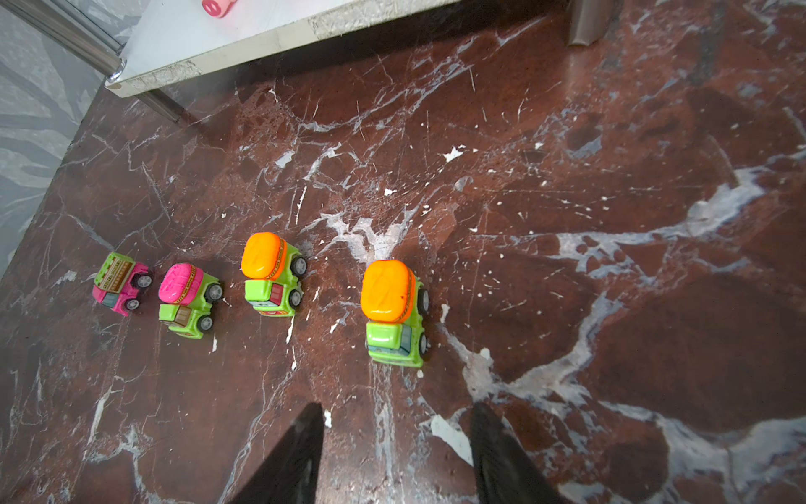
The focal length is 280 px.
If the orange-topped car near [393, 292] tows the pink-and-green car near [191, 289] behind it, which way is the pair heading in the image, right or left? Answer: Right.
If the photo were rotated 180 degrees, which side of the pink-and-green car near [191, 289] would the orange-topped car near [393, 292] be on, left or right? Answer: Left.
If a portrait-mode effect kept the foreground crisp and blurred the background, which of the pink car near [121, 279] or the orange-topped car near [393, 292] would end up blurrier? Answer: The pink car.
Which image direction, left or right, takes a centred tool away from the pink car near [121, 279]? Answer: Right.
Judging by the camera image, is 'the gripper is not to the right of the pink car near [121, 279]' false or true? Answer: False.
